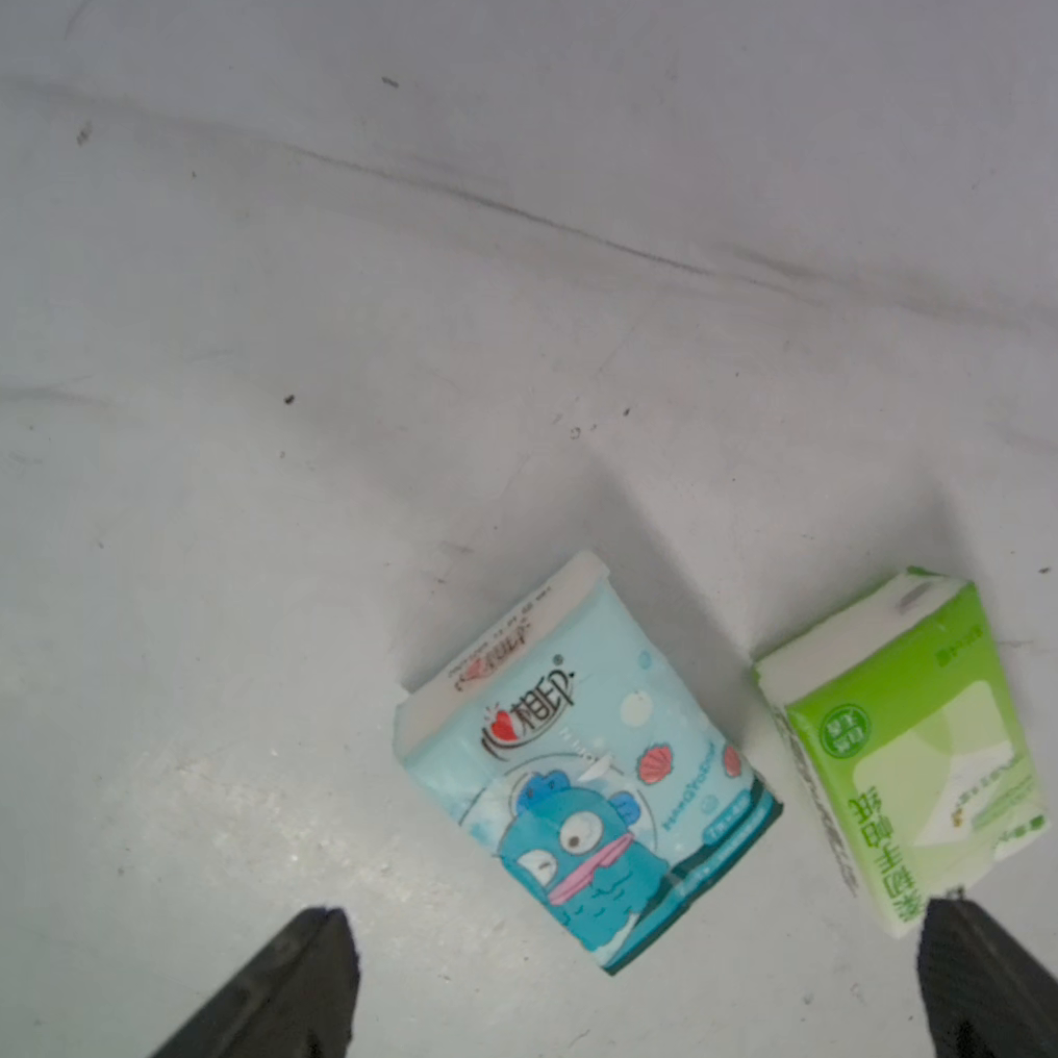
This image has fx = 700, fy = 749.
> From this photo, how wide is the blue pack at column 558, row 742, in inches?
Close to 2.0in.
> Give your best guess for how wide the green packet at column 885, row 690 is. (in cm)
Looks like 5.1cm.
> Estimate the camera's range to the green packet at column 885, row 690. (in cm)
The camera is 15.8cm from the green packet at column 885, row 690.
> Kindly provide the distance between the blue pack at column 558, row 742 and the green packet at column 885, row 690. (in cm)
Estimated: 7.5cm.
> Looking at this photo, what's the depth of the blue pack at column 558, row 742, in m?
Roughly 0.138m from the viewpoint.
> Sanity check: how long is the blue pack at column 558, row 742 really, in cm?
Maybe 7.2cm.
